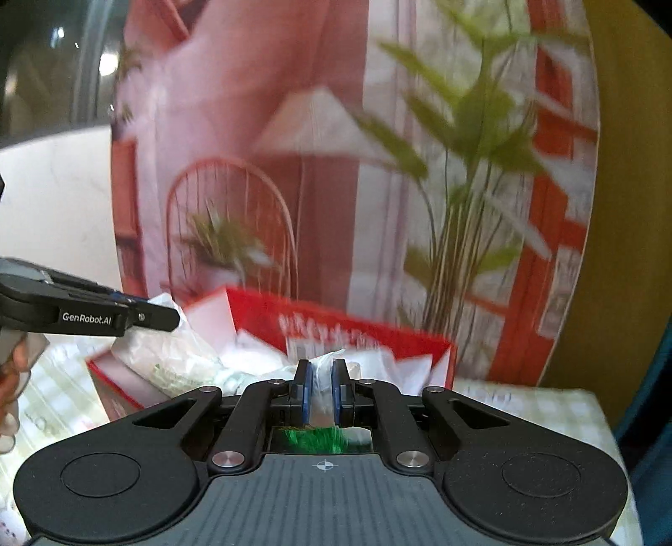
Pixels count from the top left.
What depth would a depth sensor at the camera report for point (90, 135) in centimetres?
approx. 82.3 cm
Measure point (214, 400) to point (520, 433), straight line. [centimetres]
approx. 8.2 cm
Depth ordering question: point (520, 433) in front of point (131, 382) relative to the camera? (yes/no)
yes
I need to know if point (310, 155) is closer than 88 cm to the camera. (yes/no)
yes
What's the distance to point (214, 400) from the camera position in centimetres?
approx. 8.3 cm
